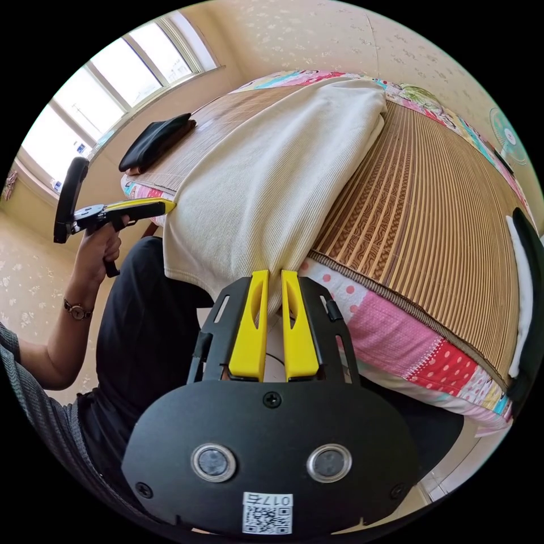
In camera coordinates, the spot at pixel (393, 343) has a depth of 14cm.
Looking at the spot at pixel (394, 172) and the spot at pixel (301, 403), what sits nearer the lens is the spot at pixel (301, 403).
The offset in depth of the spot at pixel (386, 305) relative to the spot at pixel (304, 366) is 8cm.
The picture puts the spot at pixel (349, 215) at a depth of 18cm.
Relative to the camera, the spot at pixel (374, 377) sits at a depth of 16cm.
